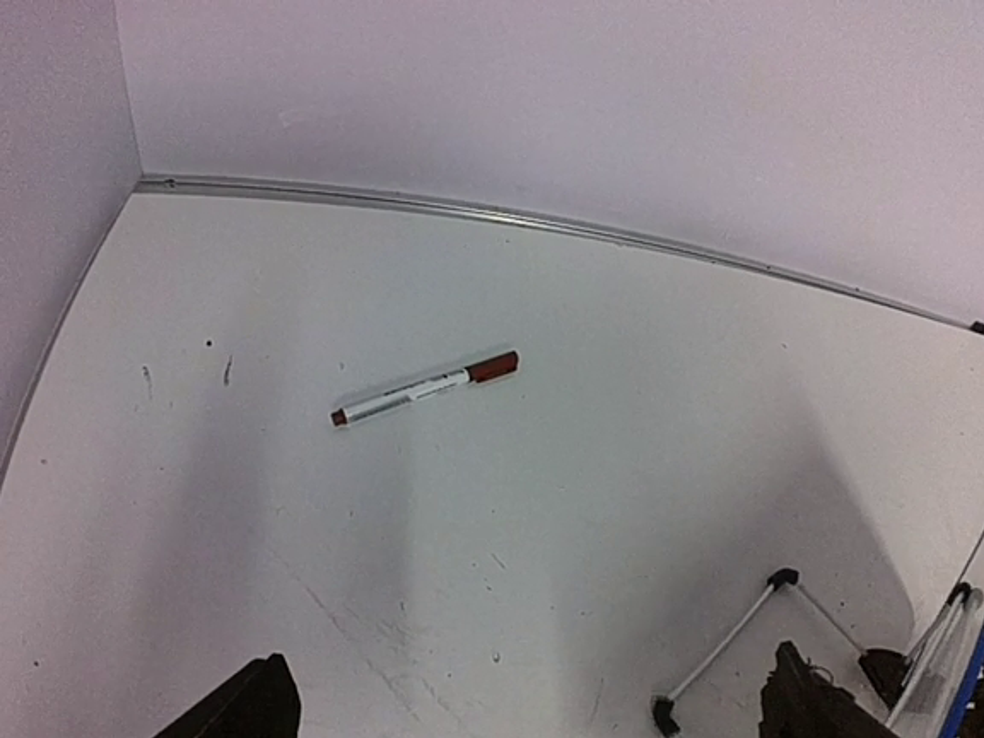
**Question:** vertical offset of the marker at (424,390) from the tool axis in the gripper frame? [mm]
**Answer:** down 78 mm

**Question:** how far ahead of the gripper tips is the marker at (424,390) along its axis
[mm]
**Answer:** 299 mm

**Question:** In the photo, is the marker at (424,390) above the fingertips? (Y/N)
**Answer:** Y

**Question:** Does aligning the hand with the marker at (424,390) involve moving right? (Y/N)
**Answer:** N

